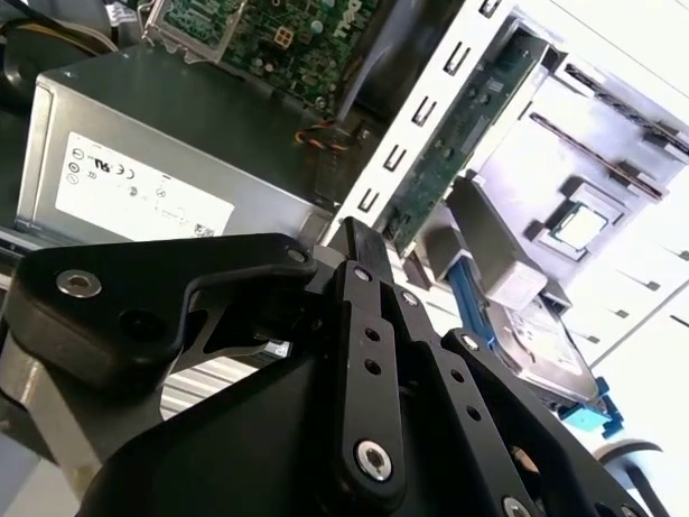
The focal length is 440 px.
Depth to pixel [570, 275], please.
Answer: 417mm.
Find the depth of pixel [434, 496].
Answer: 70mm.
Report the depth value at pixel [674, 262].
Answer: 420mm.
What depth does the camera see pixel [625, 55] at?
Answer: 323mm.
